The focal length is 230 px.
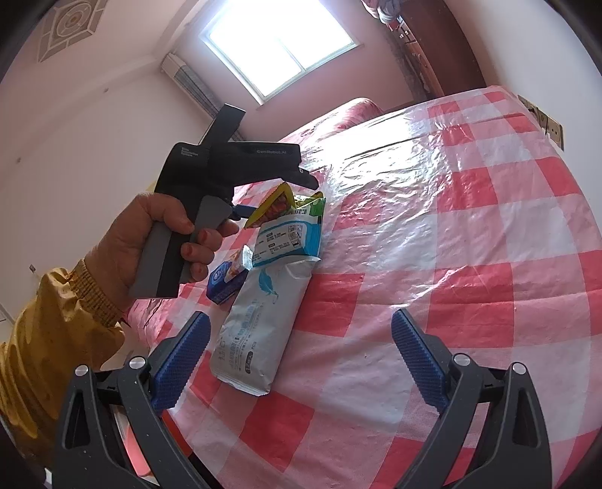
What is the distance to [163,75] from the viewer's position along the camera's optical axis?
7.170 ft

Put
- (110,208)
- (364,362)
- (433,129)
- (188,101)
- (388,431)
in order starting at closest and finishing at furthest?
(388,431) < (364,362) < (433,129) < (110,208) < (188,101)

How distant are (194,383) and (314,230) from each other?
8.95 inches

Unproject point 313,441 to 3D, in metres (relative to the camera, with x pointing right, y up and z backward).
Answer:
(0.007, -0.124, -0.111)

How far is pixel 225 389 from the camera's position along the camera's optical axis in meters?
0.185

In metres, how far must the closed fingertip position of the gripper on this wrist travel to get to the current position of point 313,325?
0.058

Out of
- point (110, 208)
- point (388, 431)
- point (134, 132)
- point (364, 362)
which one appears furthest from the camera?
point (134, 132)

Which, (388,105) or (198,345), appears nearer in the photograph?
(198,345)

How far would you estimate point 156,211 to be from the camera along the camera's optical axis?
0.157 metres

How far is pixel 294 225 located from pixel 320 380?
153mm

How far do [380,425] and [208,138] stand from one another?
0.864 ft

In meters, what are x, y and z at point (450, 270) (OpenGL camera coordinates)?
(0.100, -0.015, -0.135)

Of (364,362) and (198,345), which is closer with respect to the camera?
(198,345)

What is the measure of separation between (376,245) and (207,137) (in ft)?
0.615

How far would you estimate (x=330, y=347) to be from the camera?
0.157 meters

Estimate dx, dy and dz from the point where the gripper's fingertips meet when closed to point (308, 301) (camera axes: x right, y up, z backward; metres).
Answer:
(0.004, -0.010, -0.074)

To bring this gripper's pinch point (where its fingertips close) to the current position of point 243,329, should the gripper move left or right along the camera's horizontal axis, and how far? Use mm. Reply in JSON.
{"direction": "left", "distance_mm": 56}

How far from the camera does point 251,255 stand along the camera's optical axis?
0.302 metres

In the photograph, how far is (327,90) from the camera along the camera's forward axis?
2.126 meters

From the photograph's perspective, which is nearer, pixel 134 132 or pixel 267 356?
pixel 267 356

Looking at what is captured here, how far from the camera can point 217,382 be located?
19.9 centimetres

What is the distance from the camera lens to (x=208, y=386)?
7.93 inches

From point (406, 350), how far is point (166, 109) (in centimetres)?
345.5

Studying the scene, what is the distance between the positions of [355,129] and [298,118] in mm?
2464

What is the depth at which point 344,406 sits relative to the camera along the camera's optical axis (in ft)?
0.389

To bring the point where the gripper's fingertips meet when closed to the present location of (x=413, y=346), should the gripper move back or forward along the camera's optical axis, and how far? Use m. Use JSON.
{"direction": "back", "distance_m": 0.045}

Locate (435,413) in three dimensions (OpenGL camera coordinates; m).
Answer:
(0.070, -0.087, -0.084)
